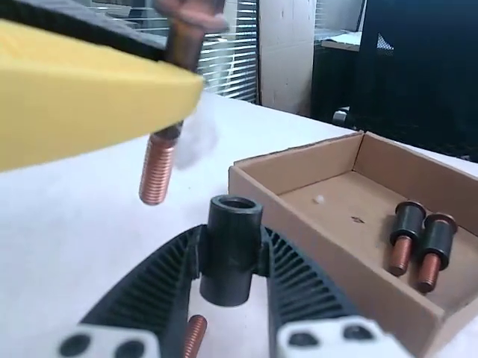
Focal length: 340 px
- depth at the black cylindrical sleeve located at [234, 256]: 5 inches.
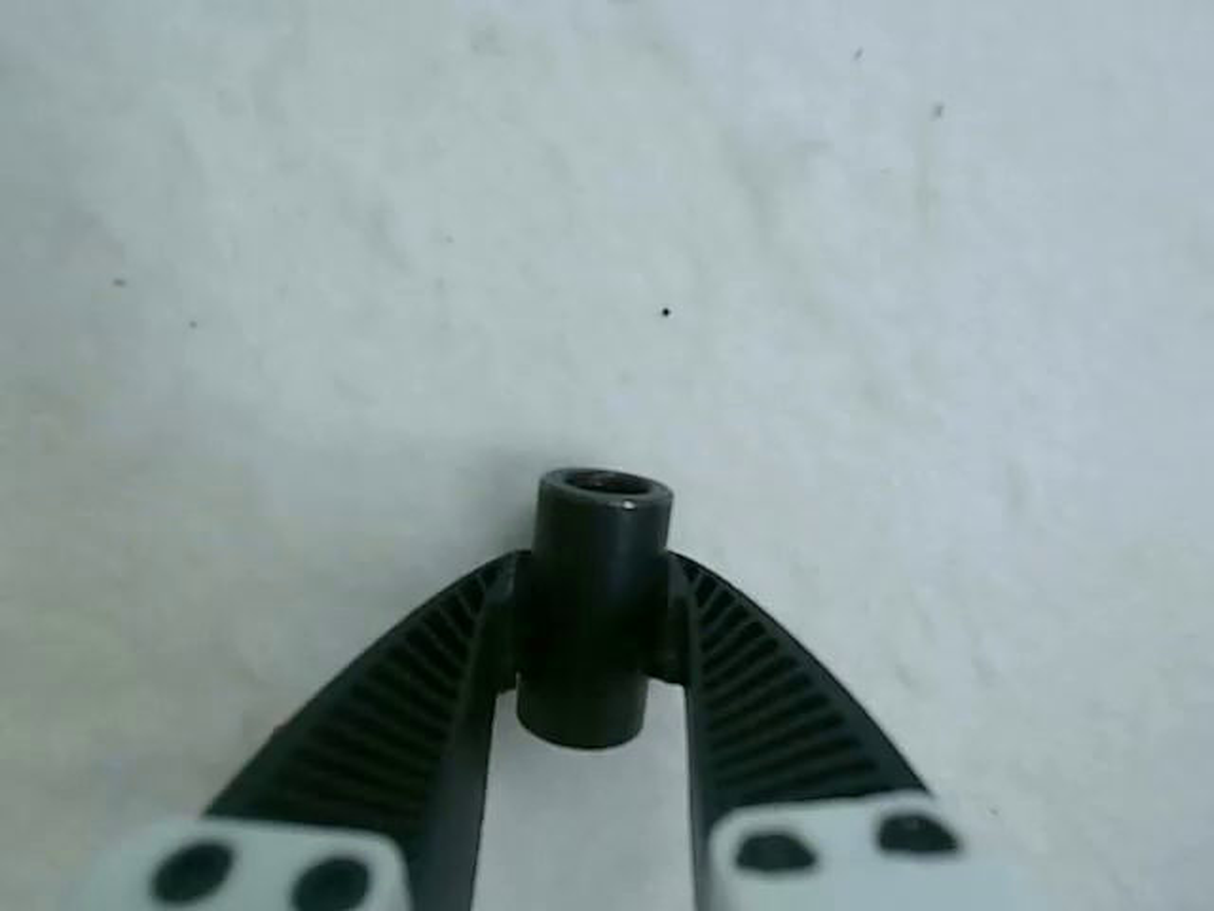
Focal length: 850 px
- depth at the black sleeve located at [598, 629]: 5 inches.
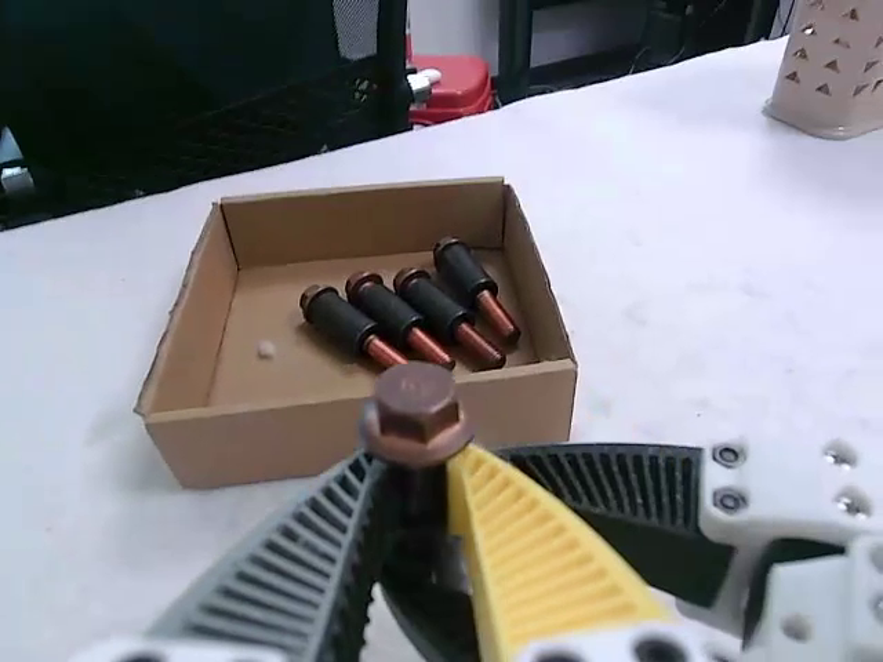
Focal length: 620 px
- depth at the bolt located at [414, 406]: 5 inches.
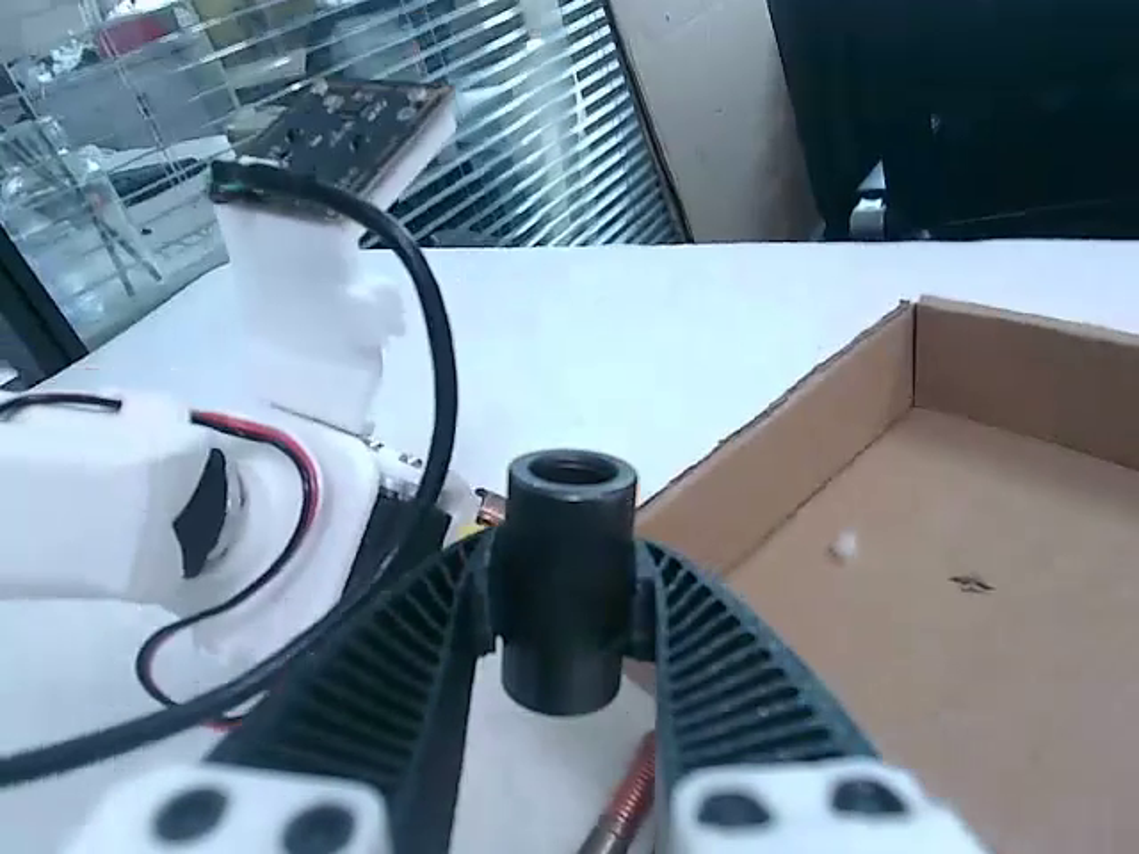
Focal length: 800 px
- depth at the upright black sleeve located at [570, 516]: 4 inches.
